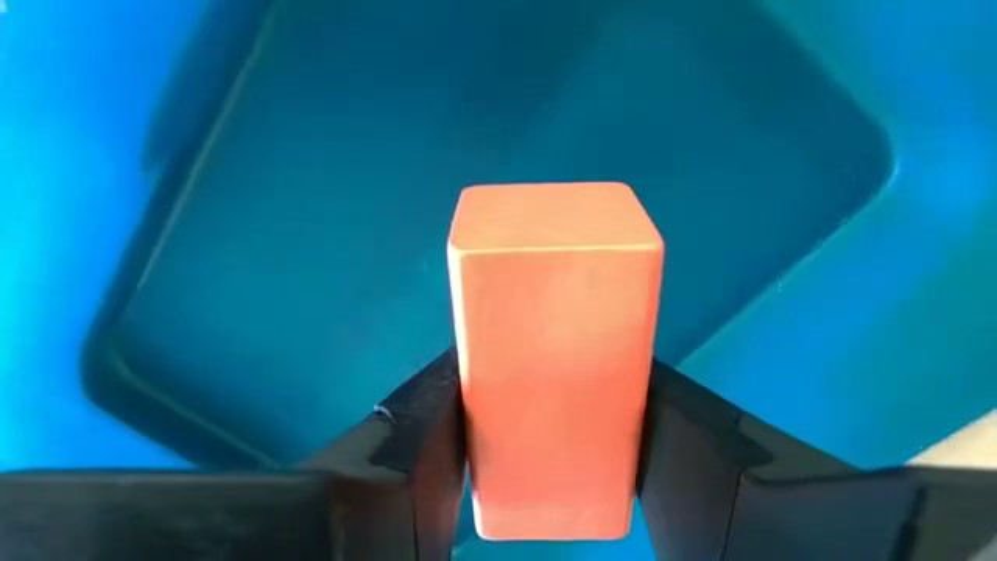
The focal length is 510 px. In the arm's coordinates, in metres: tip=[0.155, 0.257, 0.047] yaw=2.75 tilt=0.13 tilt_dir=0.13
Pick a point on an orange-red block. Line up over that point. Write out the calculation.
Orange-red block: pixel (553, 351)
Where the gripper would land: (548, 373)
Error right in the image ≈ 0.001 m
Error up in the image ≈ 0.021 m
Image right, in the arm's axes = (cos(yaw), sin(yaw)) = (cos(2.75), sin(2.75)) = (-0.924, 0.382)
Image up, in the arm's axes = (-sin(yaw), cos(yaw)) = (-0.382, -0.924)
Move = error right × image right + error up × image up = 0.001 × (-0.924, 0.382) + 0.021 × (-0.382, -0.924) = (-0.009, -0.019) m
Goal = tip + move = (0.155, 0.257) + (-0.009, -0.019) = (0.146, 0.238) m
Distance to move = √((-0.009)² + (-0.019)²) = 0.021 m
Lined up already (within 0.02 m)? 0.021 ≥ 0.02, so no
